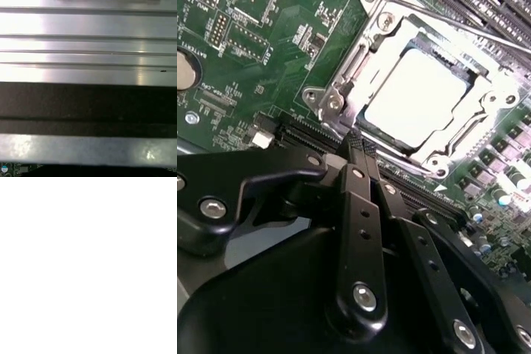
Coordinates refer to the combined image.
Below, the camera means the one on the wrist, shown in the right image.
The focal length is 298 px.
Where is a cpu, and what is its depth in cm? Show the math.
Location: (416, 101)
Edges: (392, 136), (442, 65)
Size in the image = sqrt((442 - 392)^2 + (136 - 65)^2) = 87 px
True size: about 4.3 cm
Depth = focal length * true size / size in the image = 298 * 4.3 / 87 = 14.7 cm
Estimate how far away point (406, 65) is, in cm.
14.5
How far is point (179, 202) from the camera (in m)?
0.068
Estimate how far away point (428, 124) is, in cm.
16.2
